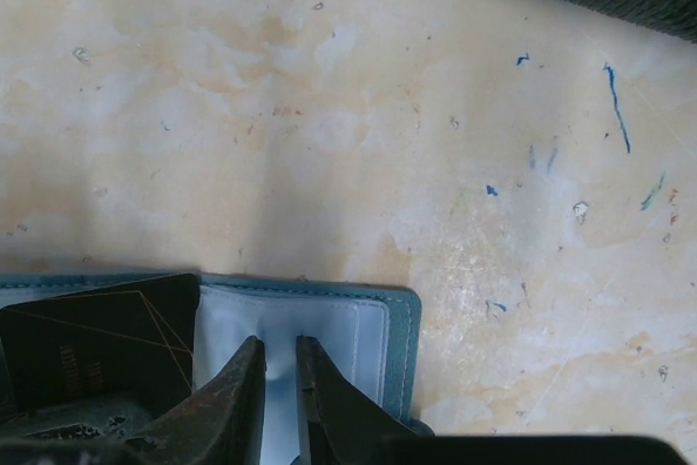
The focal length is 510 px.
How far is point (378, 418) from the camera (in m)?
0.087
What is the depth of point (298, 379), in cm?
12.3
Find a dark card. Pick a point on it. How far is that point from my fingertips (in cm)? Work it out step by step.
Where the fingertips would meet: pixel (282, 345), depth ≈ 14.9 cm
Dark card: pixel (96, 342), depth ≈ 14.3 cm
Ahead = object depth − fingertip depth = 14.3 − 14.9 = -0.6 cm
Right of the fingertips ≈ -5.2 cm
Down from the fingertips ≈ -0.2 cm
Total distance = √(ahead² + right² + down²) = √((-0.6)² + (-5.2)² + (-0.2)²) = 5.2 cm
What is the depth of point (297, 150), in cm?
14.5
